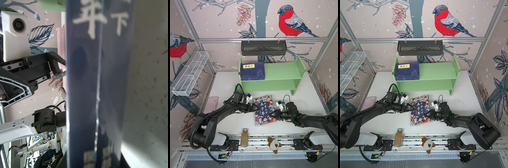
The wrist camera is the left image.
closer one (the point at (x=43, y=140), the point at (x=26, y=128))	point at (x=26, y=128)
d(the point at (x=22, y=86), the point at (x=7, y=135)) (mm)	337
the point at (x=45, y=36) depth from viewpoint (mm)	634
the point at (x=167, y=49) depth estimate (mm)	80
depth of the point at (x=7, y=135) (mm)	373
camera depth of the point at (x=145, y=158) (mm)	111
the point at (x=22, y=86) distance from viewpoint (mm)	148
